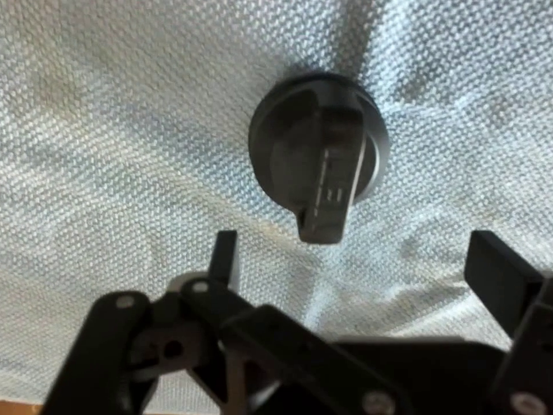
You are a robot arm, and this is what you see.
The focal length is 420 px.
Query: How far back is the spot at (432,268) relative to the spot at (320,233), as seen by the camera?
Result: The spot at (432,268) sits 12.0 cm further back.
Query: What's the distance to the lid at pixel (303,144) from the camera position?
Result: Looks like 19.6 cm.
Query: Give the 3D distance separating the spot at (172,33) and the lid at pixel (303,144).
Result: My estimate is 10.4 cm.
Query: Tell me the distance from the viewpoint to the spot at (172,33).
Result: It's roughly 23.3 cm from the lens.
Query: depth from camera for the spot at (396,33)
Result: The camera is 23.6 cm from the spot at (396,33).
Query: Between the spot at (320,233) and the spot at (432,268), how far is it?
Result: Straight line: 15.9 cm.
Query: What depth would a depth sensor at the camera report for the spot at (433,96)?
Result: I'd say 25.4 cm.
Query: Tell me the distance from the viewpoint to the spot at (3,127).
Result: Depth: 25.8 cm.
